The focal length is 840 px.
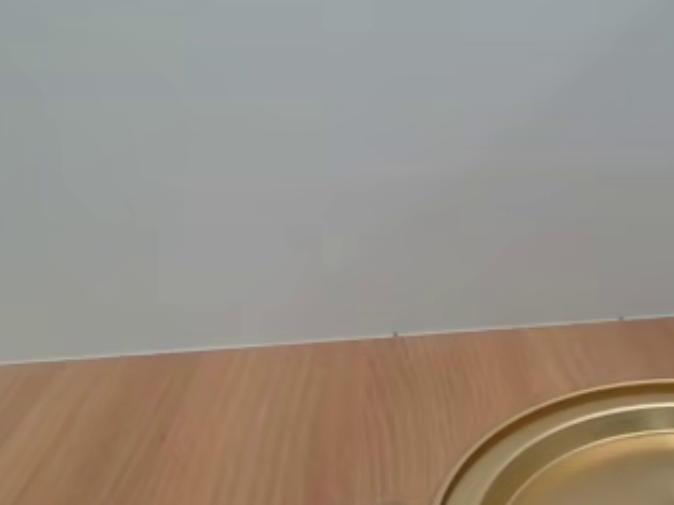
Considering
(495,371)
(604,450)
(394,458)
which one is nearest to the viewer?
(604,450)

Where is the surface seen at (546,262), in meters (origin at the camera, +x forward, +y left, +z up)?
(0.488, -0.125, -0.005)

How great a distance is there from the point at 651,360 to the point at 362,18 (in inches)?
9.36

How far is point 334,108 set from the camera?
0.46m

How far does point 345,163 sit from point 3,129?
17.8 centimetres

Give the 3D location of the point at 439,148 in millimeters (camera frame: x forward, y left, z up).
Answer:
(463, -57, 57)

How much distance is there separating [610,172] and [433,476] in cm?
20.6

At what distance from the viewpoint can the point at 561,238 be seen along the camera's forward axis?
18.93 inches

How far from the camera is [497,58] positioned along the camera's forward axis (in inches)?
17.32

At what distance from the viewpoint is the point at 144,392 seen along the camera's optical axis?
0.48 m

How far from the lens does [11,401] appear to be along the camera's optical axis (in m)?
0.49

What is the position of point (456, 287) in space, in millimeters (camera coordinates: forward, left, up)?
(499, -73, -21)

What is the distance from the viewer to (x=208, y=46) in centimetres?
44.9

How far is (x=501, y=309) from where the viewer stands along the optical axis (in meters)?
0.50

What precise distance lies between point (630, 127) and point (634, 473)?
0.27 m

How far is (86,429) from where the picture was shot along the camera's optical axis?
1.475 ft

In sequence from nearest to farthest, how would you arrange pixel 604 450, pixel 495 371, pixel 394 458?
1. pixel 604 450
2. pixel 394 458
3. pixel 495 371

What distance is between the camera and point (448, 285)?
19.68 inches

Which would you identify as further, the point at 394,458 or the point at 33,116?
the point at 33,116

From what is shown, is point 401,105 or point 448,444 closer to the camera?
point 448,444

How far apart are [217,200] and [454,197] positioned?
0.434ft

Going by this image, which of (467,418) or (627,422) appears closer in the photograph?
(627,422)

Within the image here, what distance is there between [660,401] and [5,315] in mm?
398
